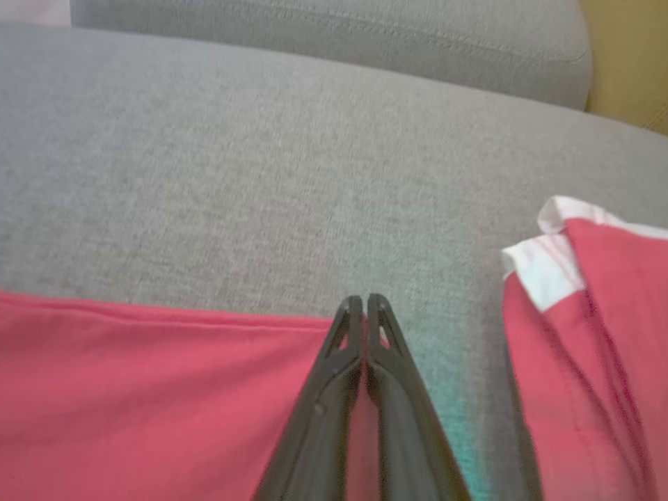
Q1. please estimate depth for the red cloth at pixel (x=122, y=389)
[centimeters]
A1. It's 9.9 cm away.

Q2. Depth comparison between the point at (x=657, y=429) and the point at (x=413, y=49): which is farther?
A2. That's the point at (x=413, y=49).

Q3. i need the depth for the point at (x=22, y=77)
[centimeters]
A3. 18.3 cm, roughly.

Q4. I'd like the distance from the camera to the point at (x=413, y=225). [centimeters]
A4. Estimated at 14.5 cm.

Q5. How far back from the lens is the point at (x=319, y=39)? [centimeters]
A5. Roughly 32.3 cm.

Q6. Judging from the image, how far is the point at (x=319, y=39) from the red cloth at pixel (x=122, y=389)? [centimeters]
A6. Best guess: 32.4 cm.

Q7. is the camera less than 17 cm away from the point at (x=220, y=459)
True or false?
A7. true

